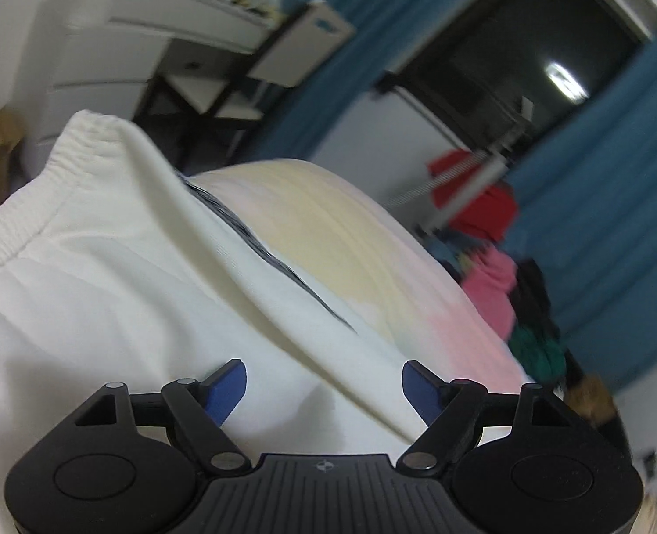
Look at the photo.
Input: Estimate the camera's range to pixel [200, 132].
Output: 105.1 cm
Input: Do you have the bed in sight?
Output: yes
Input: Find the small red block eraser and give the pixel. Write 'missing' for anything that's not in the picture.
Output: missing
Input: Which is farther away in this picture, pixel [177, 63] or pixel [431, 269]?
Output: pixel [177, 63]
